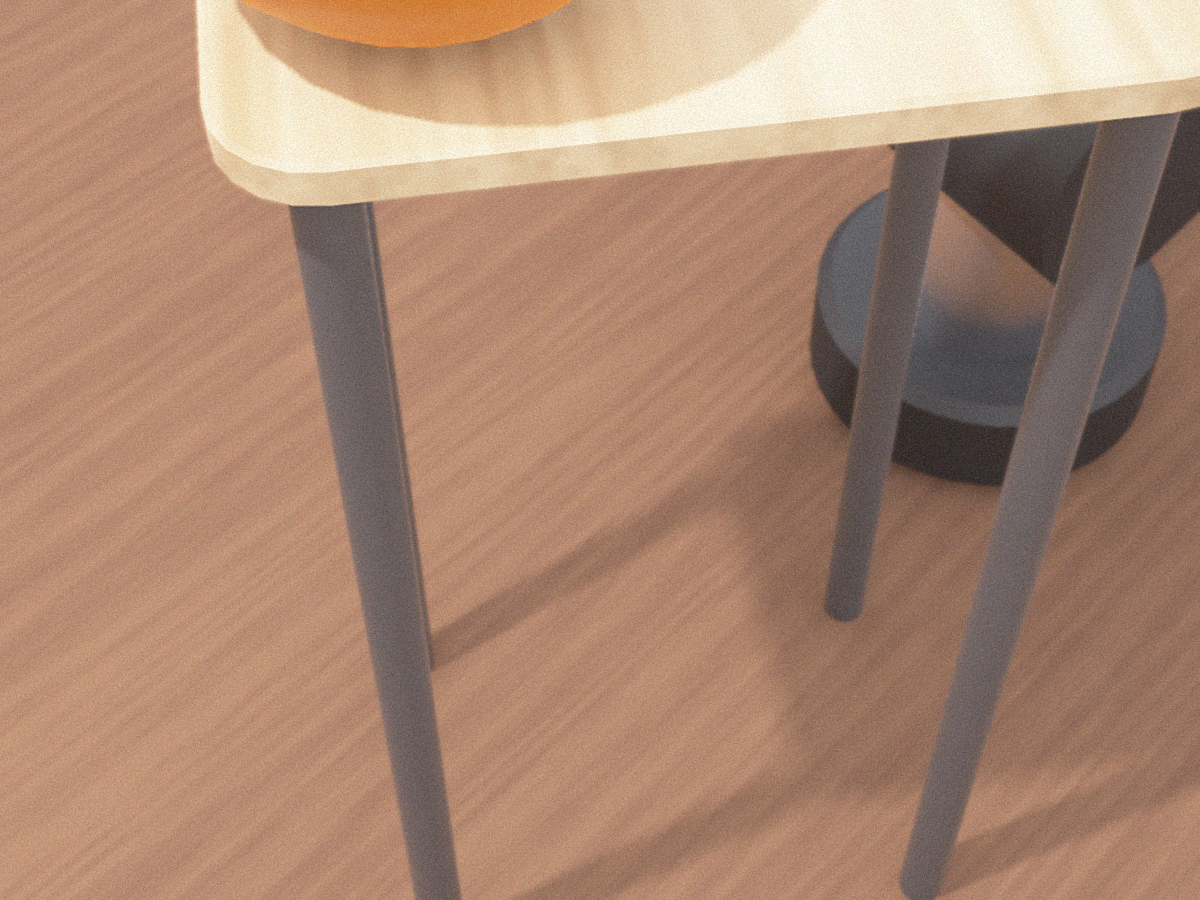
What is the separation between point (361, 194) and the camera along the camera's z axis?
254 millimetres

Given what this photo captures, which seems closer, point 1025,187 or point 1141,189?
point 1141,189

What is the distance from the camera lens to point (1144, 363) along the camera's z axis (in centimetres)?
54.0

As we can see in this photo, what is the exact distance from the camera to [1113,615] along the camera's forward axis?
1.728 feet

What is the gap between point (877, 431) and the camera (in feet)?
1.510

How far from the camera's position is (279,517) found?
54.8 cm

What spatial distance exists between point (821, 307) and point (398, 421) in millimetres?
168

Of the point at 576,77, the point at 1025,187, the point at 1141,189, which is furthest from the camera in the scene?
the point at 1025,187

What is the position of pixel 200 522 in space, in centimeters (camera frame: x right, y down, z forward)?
(-11.4, 2.1, 54.7)

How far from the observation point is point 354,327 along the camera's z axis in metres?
0.282

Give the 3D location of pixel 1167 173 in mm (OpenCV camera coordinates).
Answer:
(142, -69, 480)

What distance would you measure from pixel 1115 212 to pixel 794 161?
14.02 inches

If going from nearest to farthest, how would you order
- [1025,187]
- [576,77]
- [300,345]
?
[576,77]
[1025,187]
[300,345]

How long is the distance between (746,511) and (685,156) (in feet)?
0.979

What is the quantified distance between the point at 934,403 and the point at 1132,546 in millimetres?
71

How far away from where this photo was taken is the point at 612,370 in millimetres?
582

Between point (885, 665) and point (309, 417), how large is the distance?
0.185m

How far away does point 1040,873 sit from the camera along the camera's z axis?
1.572ft

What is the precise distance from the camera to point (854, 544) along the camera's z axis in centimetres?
49.7

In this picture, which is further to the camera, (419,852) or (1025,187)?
(1025,187)

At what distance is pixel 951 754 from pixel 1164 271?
0.247 m

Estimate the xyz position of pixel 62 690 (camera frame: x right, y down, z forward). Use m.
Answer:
(-0.144, 0.064, 0.513)

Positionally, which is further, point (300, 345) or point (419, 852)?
point (300, 345)
